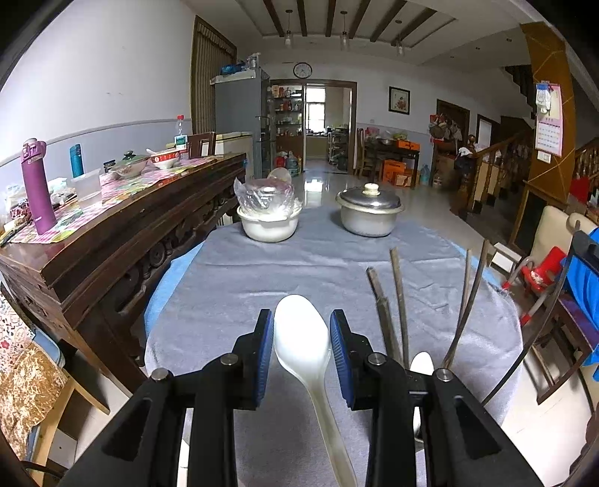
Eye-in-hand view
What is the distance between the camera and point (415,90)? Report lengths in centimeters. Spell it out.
three hundred forty-three centimetres

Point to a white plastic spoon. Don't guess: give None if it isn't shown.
(301,330)

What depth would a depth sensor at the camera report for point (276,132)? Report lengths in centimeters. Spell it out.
four hundred thirteen centimetres

